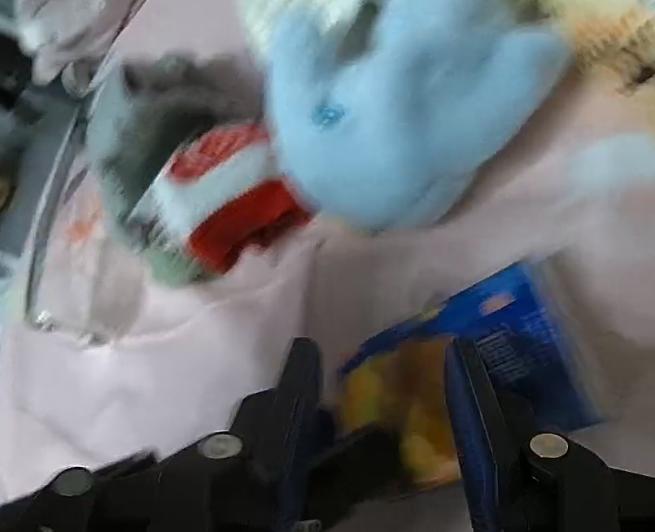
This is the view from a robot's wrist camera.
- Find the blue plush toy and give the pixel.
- (x=386, y=122)
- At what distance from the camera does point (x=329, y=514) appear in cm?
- Approximately 11.1 cm.
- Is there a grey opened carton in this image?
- No.
